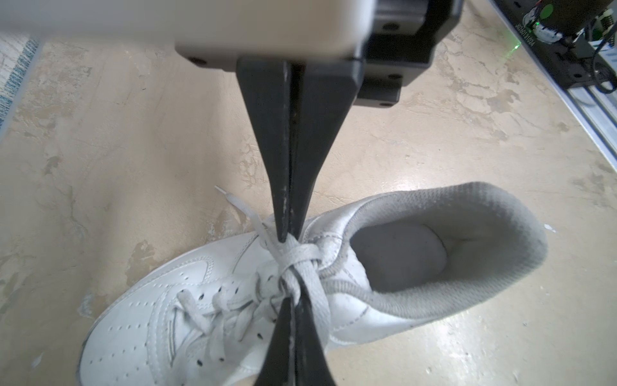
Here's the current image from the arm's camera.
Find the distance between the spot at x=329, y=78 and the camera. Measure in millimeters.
73

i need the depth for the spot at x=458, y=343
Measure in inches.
7.2

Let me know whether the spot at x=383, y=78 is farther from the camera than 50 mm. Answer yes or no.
Yes.

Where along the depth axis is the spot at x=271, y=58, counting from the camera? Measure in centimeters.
7.2

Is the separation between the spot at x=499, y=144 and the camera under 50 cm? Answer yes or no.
Yes.

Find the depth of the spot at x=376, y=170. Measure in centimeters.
24.3

